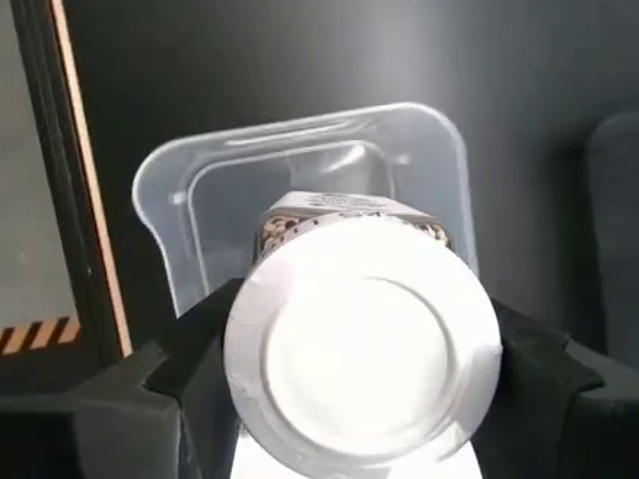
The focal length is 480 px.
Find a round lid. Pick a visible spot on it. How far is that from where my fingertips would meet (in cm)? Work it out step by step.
Where the fingertips would meet: at (338, 300), depth ~ 10.9 cm
Round lid: at (362, 338), depth ~ 8.4 cm
Forward = object depth - fingertip depth = 8.4 - 10.9 = -2.5 cm
Right of the fingertips ~ 0.2 cm
Down from the fingertips ~ 0.3 cm
Straight-line distance = sqrt(forward**2 + right**2 + down**2) = sqrt((-2.5)**2 + 0.2**2 + 0.3**2) = 2.5 cm
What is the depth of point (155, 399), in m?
0.059
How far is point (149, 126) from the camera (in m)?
0.274
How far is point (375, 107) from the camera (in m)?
0.283
